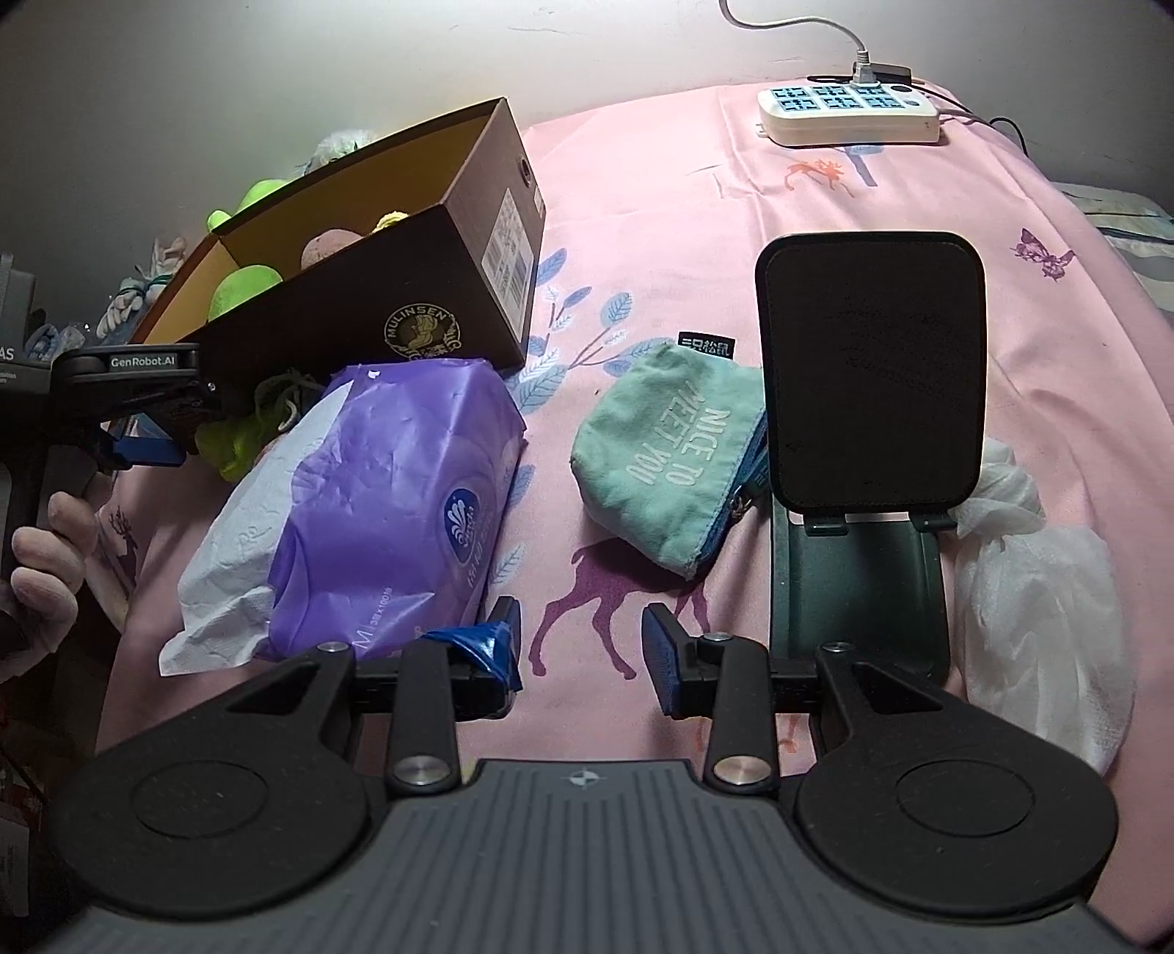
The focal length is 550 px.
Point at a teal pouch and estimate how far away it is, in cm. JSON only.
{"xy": [670, 455], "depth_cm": 23.3}
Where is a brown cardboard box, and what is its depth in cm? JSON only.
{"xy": [438, 282], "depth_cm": 25.9}
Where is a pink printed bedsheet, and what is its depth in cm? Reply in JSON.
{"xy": [666, 197], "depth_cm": 38.2}
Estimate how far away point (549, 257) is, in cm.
37.7
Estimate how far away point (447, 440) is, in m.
0.212
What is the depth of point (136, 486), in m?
0.418
